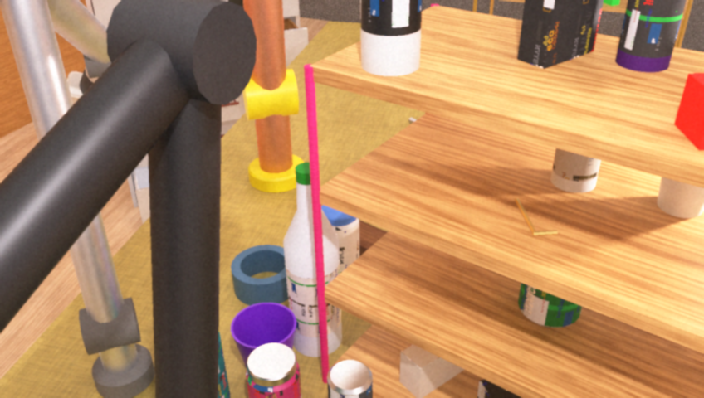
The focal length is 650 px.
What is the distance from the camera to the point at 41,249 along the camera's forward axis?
414mm

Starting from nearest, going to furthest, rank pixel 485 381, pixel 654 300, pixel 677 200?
pixel 654 300
pixel 677 200
pixel 485 381

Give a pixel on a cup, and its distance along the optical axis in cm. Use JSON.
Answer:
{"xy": [262, 327], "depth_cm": 95.6}

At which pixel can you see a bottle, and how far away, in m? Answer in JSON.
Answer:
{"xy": [306, 273], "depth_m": 0.871}

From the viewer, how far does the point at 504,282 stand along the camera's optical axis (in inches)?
32.88

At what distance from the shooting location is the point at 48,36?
706 mm

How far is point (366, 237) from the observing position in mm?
1122

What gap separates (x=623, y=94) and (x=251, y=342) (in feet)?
2.03

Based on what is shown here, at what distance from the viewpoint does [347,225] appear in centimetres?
100.6

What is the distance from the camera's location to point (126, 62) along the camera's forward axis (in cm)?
47.1

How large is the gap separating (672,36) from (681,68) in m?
0.04

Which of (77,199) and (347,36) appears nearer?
(77,199)

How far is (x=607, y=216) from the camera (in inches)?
27.22

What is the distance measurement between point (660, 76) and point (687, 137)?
13.4 centimetres

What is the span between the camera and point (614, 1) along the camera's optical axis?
2.10m

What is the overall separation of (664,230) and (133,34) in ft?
1.79

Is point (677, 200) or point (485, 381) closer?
point (677, 200)

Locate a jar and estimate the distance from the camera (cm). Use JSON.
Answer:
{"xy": [273, 372], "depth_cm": 80.5}

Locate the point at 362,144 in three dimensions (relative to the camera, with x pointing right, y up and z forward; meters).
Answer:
(0.024, 0.128, 1.521)

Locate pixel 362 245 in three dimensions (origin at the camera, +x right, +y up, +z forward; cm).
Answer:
(1.8, -7.9, 110.4)
